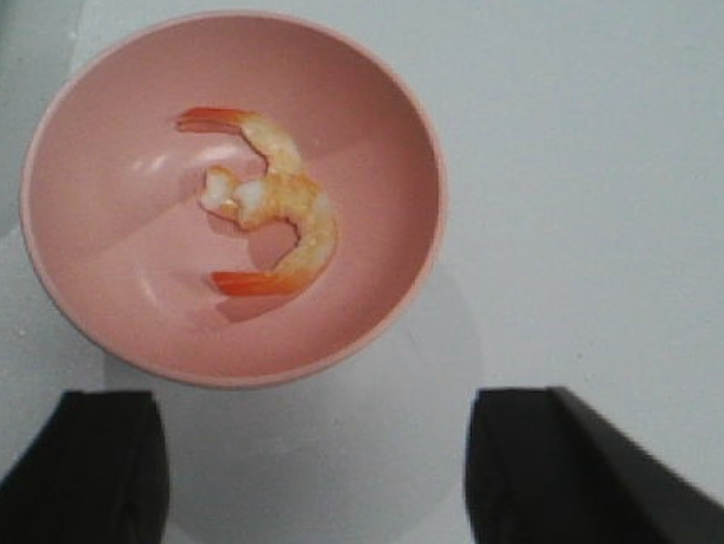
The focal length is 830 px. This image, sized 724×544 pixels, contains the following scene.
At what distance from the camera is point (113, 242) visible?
0.297 meters

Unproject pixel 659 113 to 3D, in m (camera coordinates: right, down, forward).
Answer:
(0.128, -0.069, 0.368)

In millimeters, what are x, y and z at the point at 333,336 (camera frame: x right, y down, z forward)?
(-10, 22, 278)

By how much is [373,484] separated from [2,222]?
0.564ft

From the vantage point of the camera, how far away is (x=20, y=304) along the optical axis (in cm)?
30.1

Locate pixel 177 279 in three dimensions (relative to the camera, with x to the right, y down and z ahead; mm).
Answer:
(-68, 3, 302)

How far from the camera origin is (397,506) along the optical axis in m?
0.289

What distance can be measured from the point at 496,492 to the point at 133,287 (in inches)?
8.50

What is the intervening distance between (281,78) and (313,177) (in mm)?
40

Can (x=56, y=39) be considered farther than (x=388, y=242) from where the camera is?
Yes

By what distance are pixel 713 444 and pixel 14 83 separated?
0.306m

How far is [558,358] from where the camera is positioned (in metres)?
0.317

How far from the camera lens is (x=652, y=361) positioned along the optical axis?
322mm

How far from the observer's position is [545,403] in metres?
0.110

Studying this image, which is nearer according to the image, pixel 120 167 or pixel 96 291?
pixel 96 291

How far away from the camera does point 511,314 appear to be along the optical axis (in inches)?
12.69

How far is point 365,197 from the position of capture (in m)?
0.311

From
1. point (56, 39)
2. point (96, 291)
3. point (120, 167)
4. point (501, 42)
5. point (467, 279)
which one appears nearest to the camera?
point (96, 291)

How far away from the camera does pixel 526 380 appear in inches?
12.31

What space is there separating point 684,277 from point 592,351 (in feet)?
0.169

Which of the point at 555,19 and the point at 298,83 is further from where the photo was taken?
the point at 555,19

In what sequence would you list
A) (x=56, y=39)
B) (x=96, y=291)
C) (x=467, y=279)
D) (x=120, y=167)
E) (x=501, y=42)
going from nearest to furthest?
(x=96, y=291) < (x=120, y=167) < (x=467, y=279) < (x=56, y=39) < (x=501, y=42)

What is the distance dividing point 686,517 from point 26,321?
0.867 ft
